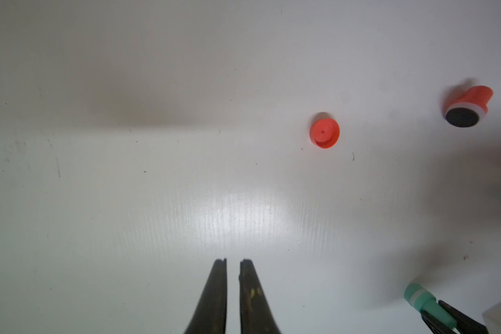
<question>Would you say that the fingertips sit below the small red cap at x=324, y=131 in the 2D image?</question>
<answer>yes</answer>
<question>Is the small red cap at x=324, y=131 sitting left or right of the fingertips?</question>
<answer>right</answer>
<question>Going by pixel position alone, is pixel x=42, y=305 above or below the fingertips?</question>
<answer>below</answer>
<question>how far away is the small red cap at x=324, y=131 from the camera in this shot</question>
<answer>189 millimetres</answer>
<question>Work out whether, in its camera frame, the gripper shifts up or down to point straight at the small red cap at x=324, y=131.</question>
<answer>up</answer>
